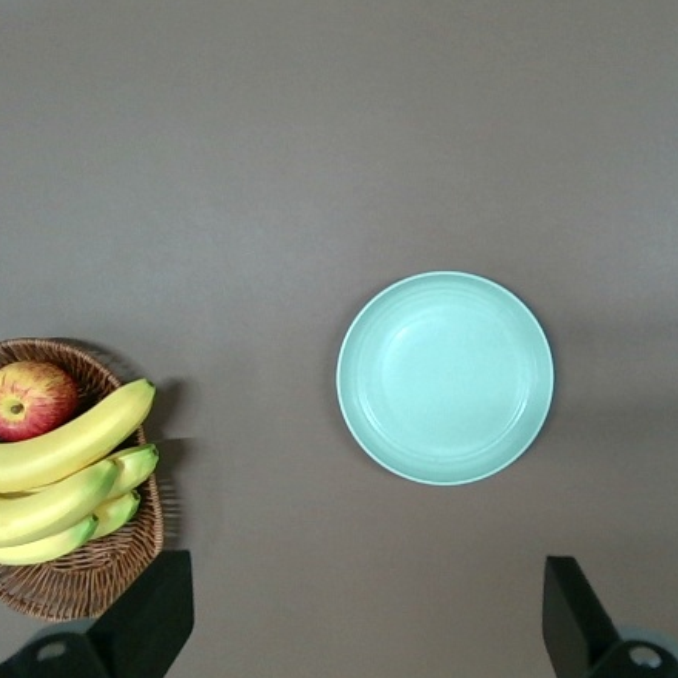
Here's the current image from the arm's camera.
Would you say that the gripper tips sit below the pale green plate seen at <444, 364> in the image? yes
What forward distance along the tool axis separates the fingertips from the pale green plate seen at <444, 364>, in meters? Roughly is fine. approximately 0.41 m
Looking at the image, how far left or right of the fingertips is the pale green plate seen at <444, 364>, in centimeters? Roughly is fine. right by 5 cm
